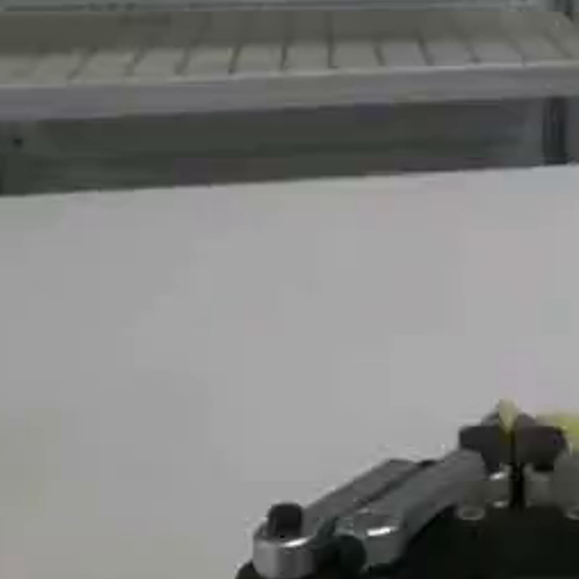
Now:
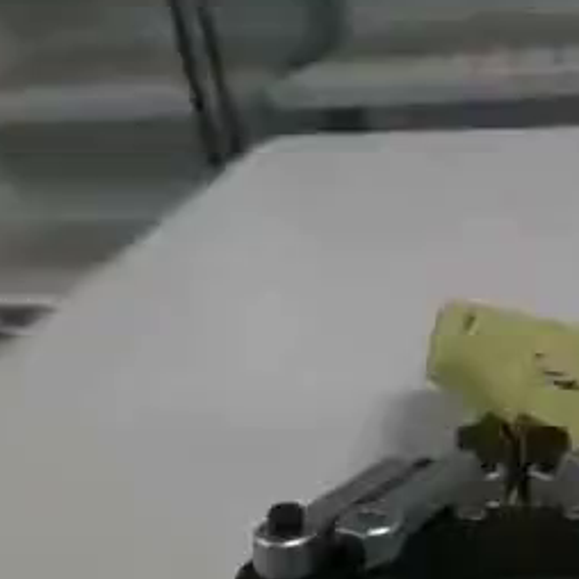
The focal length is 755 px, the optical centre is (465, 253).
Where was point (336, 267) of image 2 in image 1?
out of view
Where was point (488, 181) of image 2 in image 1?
[90, 293]
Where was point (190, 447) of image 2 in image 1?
out of view
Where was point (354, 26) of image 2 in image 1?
out of view
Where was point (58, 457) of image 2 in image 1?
out of view
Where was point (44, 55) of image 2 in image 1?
out of view
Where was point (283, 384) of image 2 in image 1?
out of view
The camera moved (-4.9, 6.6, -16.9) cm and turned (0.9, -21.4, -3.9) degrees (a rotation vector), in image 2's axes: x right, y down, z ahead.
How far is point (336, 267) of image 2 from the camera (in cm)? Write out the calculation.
Same point in image 1: out of view, so can't triangulate
Estimated depth ≈ 42.9 cm
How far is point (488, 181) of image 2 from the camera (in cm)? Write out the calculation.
Same point in image 1: (90, 293)
Lens distortion: small
Corrected for the turn = (90, 293) rotated by (-0.9, 21.4, 3.9) degrees = (396, 286)
Disparity in y = 286 - 181 = 105 px
Pixels from centre = 286 - 253 = 33 px
Depth = (focal length · move down - pixels from centre · move ahead) / disparity = (755 · 6.6 - 33 · (-16.9)) / 105 = (4983 - (-557.7)) / 105 = 5540.7 / 105 = 52.8 cm
